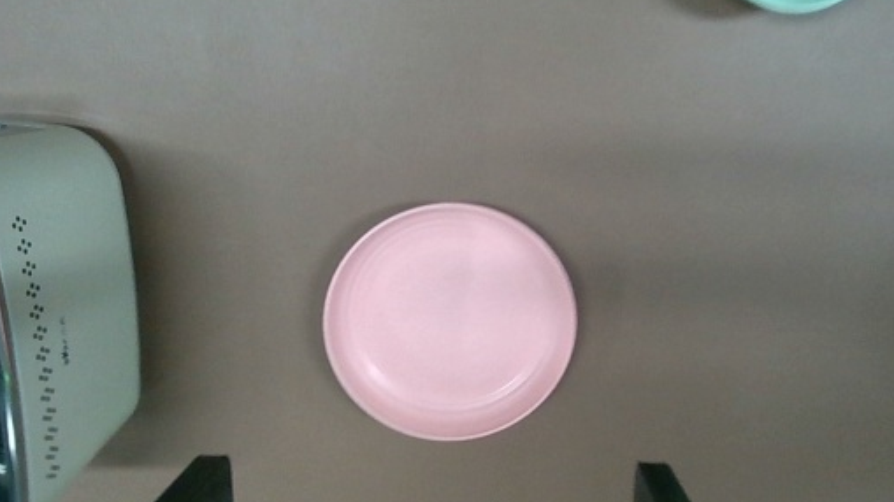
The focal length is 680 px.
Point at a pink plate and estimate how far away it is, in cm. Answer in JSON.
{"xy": [450, 313], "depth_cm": 55.9}
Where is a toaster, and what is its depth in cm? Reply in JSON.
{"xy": [25, 355], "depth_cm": 38.8}
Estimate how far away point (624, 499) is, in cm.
60.9
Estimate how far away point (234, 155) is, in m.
0.52
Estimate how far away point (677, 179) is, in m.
0.55
